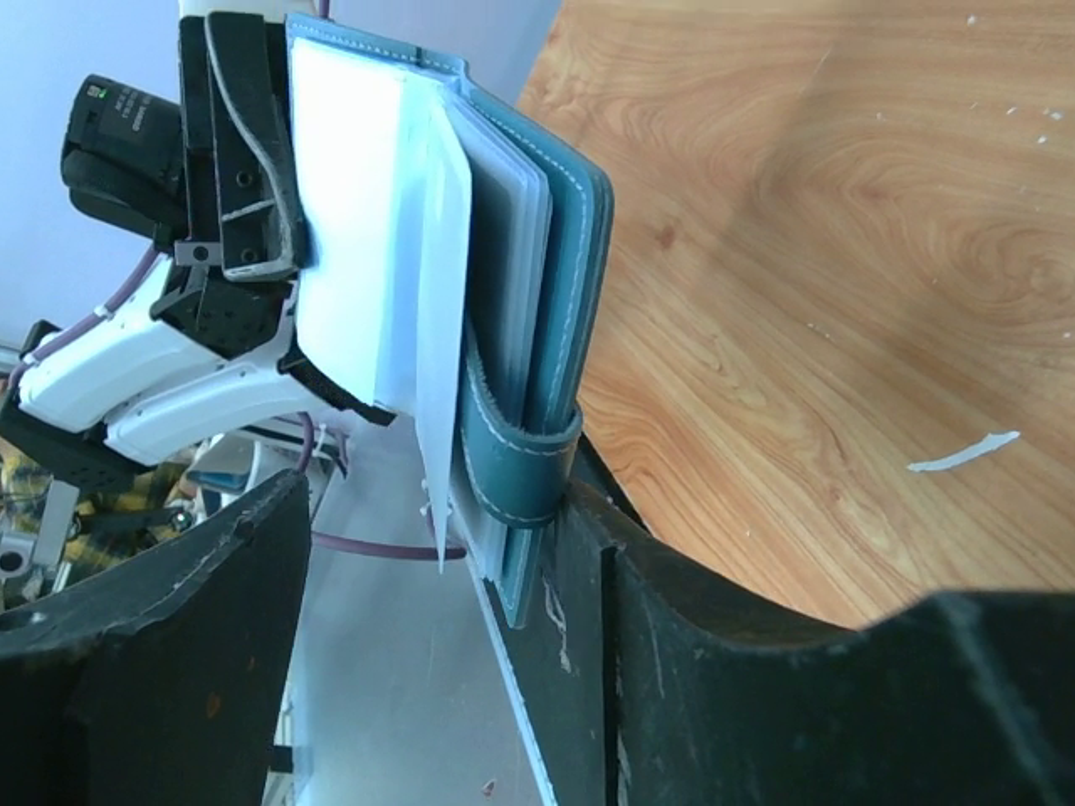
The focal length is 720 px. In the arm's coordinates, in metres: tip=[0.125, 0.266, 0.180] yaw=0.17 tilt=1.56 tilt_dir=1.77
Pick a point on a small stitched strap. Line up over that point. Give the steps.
Small stitched strap: at (519, 457)
Going straight down, the gripper lands at: (946, 624)
Offset right in the picture ≈ 0.027 m (measured in the arm's xy plane; from this camera angle, the point appears left of the landing spot)
Offset up in the picture ≈ -0.007 m (measured in the arm's xy plane; from this camera angle, the point appears above the landing spot)
Picture right, in the arm's axes = (cos(yaw), sin(yaw)) = (cos(0.17), sin(0.17)) = (0.986, 0.169)
Picture up, in the arm's axes = (-sin(yaw), cos(yaw)) = (-0.169, 0.986)
Move = offset right · picture right + offset up · picture up = 0.027 · (0.986, 0.169) + (-0.007) · (-0.169, 0.986) = (0.028, -0.002) m
Target = tip + move = (0.125, 0.266) + (0.028, -0.002) = (0.153, 0.264) m
Distance to move = √(0.028² + (-0.002)²) = 0.028 m
Lined up before the move (within 0.02 m)? 0.028 ≥ 0.02, so no
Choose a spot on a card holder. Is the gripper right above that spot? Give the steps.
Card holder: at (553, 254)
Going straight down, the gripper lands at: (946, 624)
Offset right in the picture ≈ 0.054 m (measured in the arm's xy plane; from this camera angle, the point appears left of the landing spot)
Offset up in the picture ≈ 0.016 m
Picture right, in the arm's axes = (cos(yaw), sin(yaw)) = (cos(0.17), sin(0.17)) = (0.986, 0.169)
Picture up, in the arm's axes = (-sin(yaw), cos(yaw)) = (-0.169, 0.986)
Move = offset right · picture right + offset up · picture up = 0.054 · (0.986, 0.169) + 0.016 · (-0.169, 0.986) = (0.051, 0.025) m
Target = tip + move = (0.125, 0.266) + (0.051, 0.025) = (0.176, 0.291) m
Distance to move = √(0.051² + 0.025²) = 0.057 m
Lined up (within 0.02 m)? 0.057 ≥ 0.02, so no
